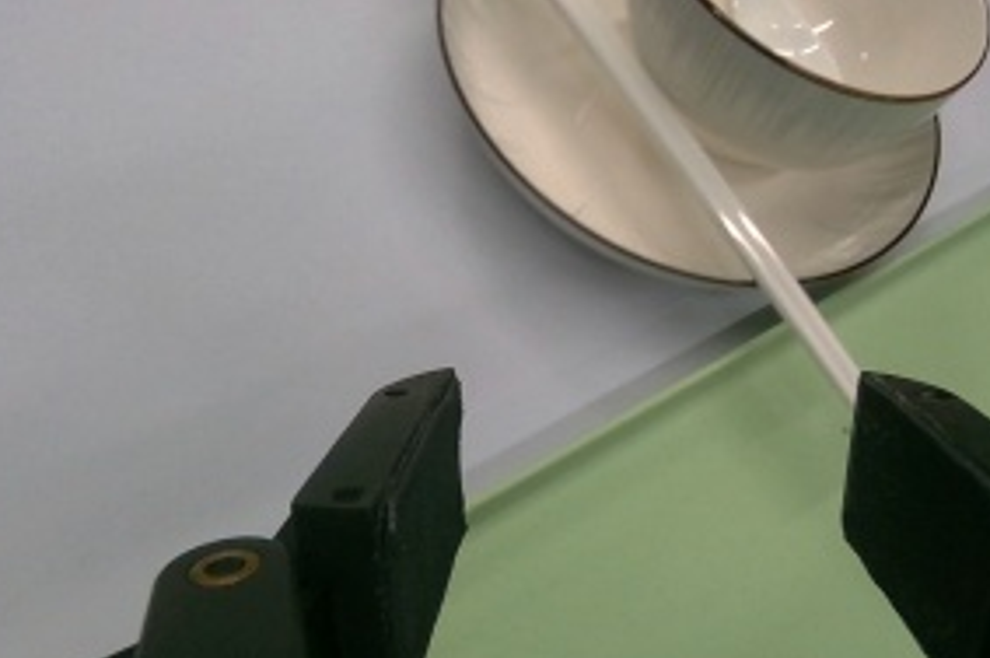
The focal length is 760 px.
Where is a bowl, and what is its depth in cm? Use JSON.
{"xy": [806, 78], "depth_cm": 20.5}
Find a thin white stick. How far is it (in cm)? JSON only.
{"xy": [669, 131], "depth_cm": 24.0}
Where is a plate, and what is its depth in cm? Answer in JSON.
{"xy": [561, 131], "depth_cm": 26.4}
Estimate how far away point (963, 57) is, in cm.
22.9
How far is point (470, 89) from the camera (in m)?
0.24
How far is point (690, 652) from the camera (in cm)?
21.2
